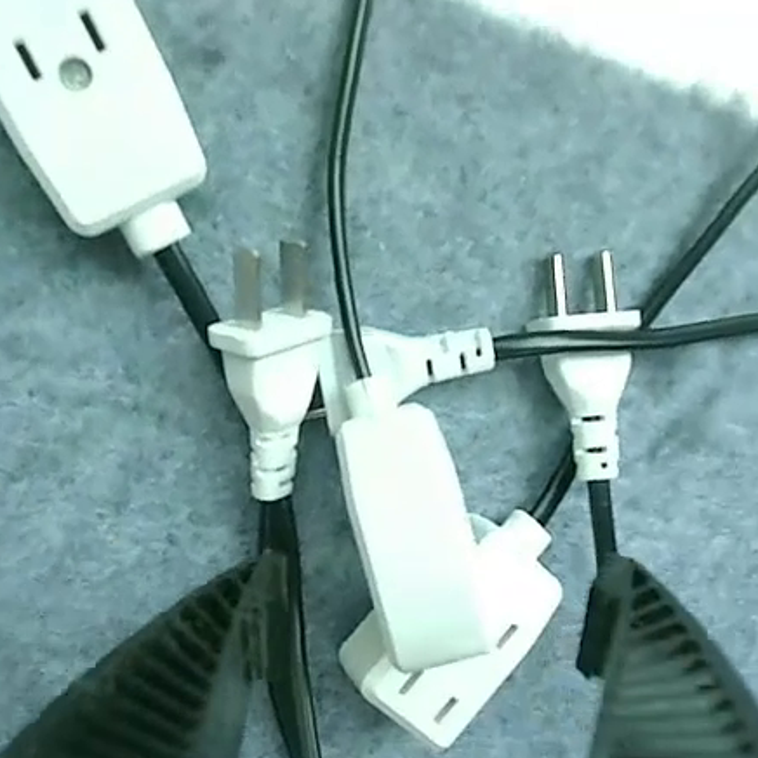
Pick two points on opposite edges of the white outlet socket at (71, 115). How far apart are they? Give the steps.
True size ≈ 3.0 cm
Edge pixels: (14, 146), (165, 67)
Size in the image = √((165 - 14)² + (146 - 67)²) = 170 px
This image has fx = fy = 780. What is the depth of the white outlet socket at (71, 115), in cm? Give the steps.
Depth = focal length × true size / size in the image = 780 × 3.0 / 170 = 13.8 cm
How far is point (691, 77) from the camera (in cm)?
18.9
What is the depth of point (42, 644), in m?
0.182
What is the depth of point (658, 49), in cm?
18.5
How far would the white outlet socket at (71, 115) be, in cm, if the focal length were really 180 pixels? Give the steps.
Depth = focal length × true size / size in the image = 180 × 3.0 / 170 = 3.2 cm
